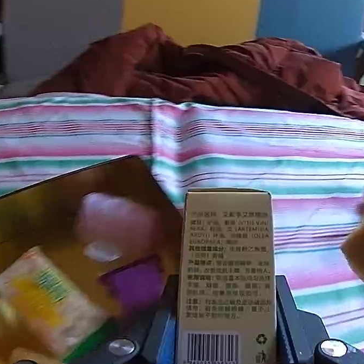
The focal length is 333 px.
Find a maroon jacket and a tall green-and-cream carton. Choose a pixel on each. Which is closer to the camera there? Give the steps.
Maroon jacket: at (226, 72), depth ~ 55.5 cm
Tall green-and-cream carton: at (225, 294), depth ~ 9.7 cm
Comparison: 9.7 < 55.5
Answer: tall green-and-cream carton
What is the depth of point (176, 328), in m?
0.093
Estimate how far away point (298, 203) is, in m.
0.366
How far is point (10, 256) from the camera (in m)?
0.259
